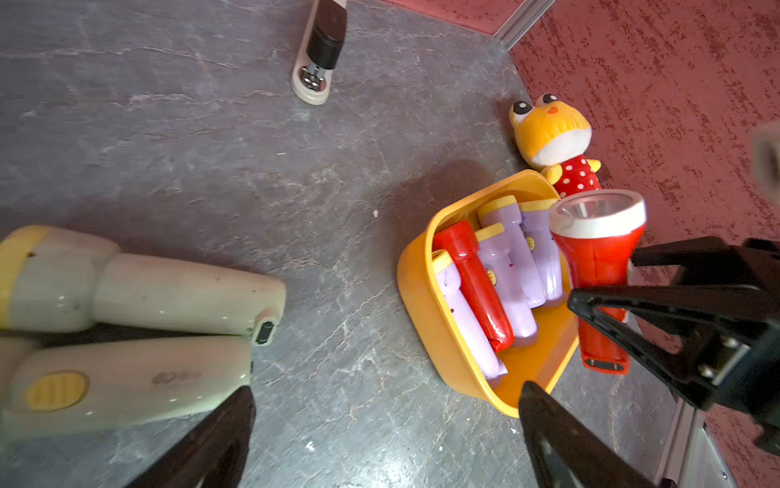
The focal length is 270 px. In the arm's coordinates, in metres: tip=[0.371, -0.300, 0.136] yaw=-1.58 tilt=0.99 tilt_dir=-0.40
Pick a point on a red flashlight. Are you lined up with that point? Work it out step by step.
Red flashlight: pixel (597, 221)
Where the gripper would land if lowered vertically: (300, 384)
Error right in the picture ≈ 0.123 m
Error up in the picture ≈ 0.082 m
Picture right, in the arm's axes = (cos(yaw), sin(yaw)) = (cos(-1.58), sin(-1.58)) = (-0.009, -1.000)
Picture up, in the arm's axes = (-sin(yaw), cos(yaw)) = (1.000, -0.009)
Move = error right × picture right + error up × picture up = 0.123 × (-0.009, -1.000) + 0.082 × (1.000, -0.009) = (0.081, -0.124) m
New position = tip + move = (0.371, -0.300) + (0.081, -0.124) = (0.452, -0.424) m
Distance to move = √(0.081² + (-0.124)²) = 0.148 m
Lined up (within 0.02 m)? 0.148 ≥ 0.02, so no
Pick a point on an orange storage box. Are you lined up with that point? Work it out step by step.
Orange storage box: pixel (537, 363)
Where the gripper would land if lowered vertically: (300, 384)
Error right in the picture ≈ 0.203 m
Error up in the picture ≈ 0.014 m
Picture right, in the arm's axes = (cos(yaw), sin(yaw)) = (cos(-1.58), sin(-1.58)) = (-0.009, -1.000)
Picture up, in the arm's axes = (-sin(yaw), cos(yaw)) = (1.000, -0.009)
Move = error right × picture right + error up × picture up = 0.203 × (-0.009, -1.000) + 0.014 × (1.000, -0.009) = (0.012, -0.203) m
New position = tip + move = (0.371, -0.300) + (0.012, -0.203) = (0.383, -0.503) m
Distance to move = √(0.012² + (-0.203)²) = 0.203 m
Lined up (within 0.02 m)? 0.203 ≥ 0.02, so no
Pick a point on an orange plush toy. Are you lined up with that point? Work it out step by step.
Orange plush toy: pixel (553, 131)
Where the gripper would land if lowered vertically: (300, 384)
Error right in the picture ≈ 0.303 m
Error up in the picture ≈ 0.302 m
Picture right, in the arm's axes = (cos(yaw), sin(yaw)) = (cos(-1.58), sin(-1.58)) = (-0.009, -1.000)
Picture up, in the arm's axes = (-sin(yaw), cos(yaw)) = (1.000, -0.009)
Move = error right × picture right + error up × picture up = 0.303 × (-0.009, -1.000) + 0.302 × (1.000, -0.009) = (0.299, -0.306) m
New position = tip + move = (0.371, -0.300) + (0.299, -0.306) = (0.670, -0.606) m
Distance to move = √(0.299² + (-0.306)²) = 0.428 m
Lined up (within 0.02 m)? 0.428 ≥ 0.02, so no
